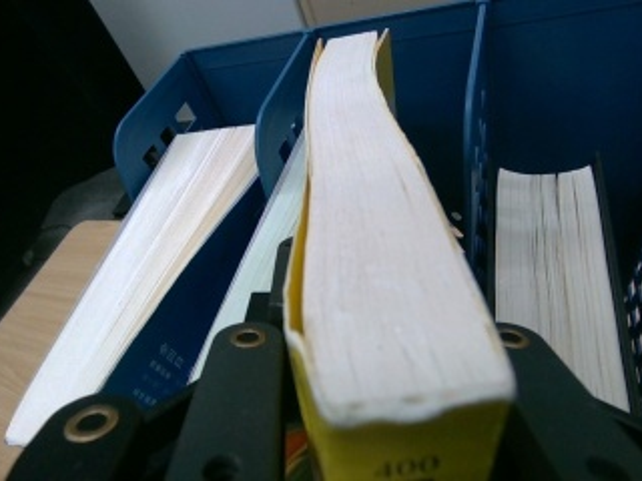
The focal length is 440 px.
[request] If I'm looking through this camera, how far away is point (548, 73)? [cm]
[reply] Maybe 20.1 cm.
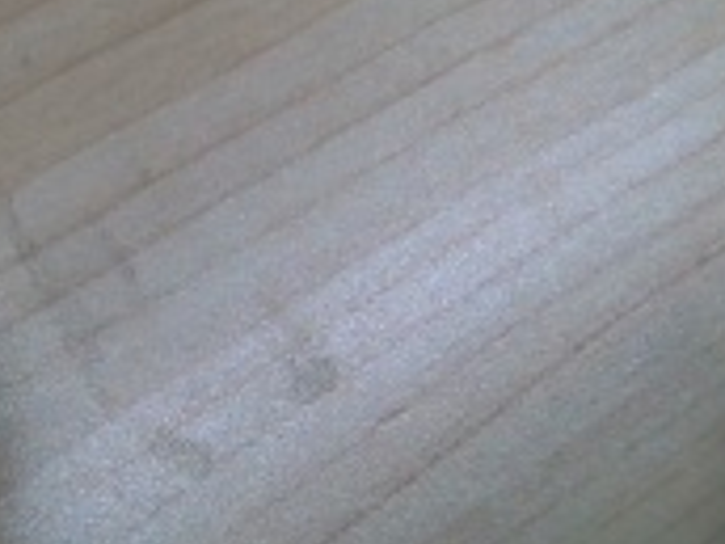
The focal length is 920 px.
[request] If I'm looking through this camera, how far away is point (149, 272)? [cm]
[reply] Maybe 10.3 cm.
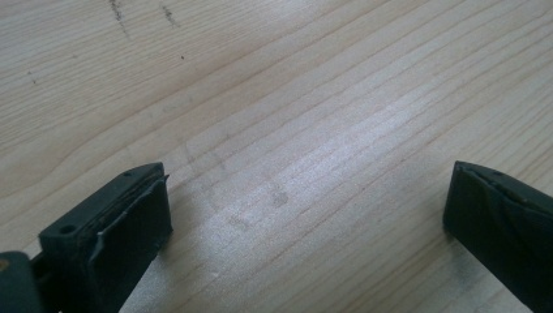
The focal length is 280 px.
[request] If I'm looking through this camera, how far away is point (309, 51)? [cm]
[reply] Maybe 12.3 cm.
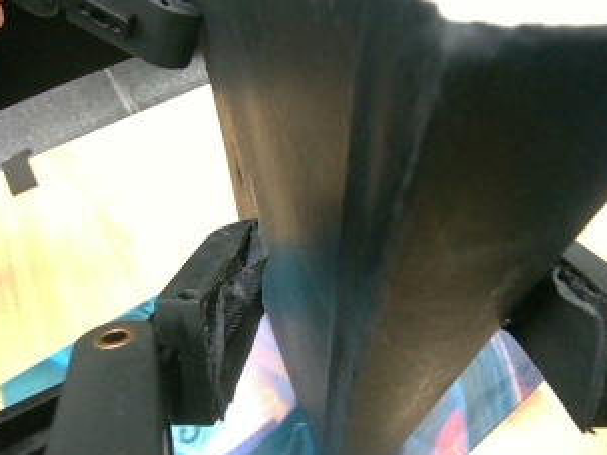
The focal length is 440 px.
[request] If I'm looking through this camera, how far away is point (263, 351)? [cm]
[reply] Maybe 24.1 cm.
